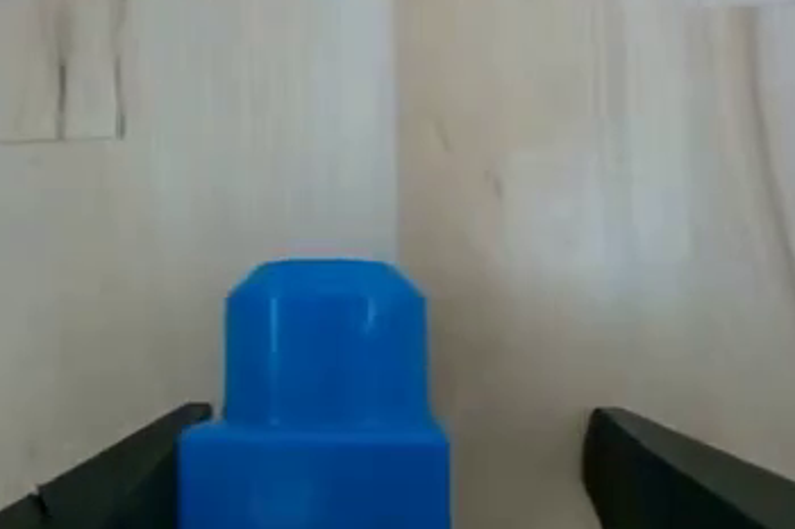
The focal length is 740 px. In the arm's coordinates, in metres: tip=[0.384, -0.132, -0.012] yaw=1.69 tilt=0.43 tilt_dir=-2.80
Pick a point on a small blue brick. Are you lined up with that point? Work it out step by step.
Small blue brick: at (314, 475)
Where the gripper would land: (408, 434)
Gap right in the image: about -0.009 m
Gap up in the image: about -0.001 m
Image right, in the arm's axes = (cos(yaw), sin(yaw)) = (cos(1.69), sin(1.69)) = (-0.119, 0.993)
Image up, in the arm's axes = (-sin(yaw), cos(yaw)) = (-0.993, -0.119)
Move = gap right * image right + gap up * image up = -0.009 * (-0.119, 0.993) + (-0.001) * (-0.993, -0.119) = (0.002, -0.009) m
New position = tip + move = (0.384, -0.132) + (0.002, -0.009) = (0.386, -0.141) m
Distance to move = sqrt(0.002^2 + (-0.009)^2) = 0.009 m
Lined up (within 0.02 m)? 0.009 < 0.02, so yes
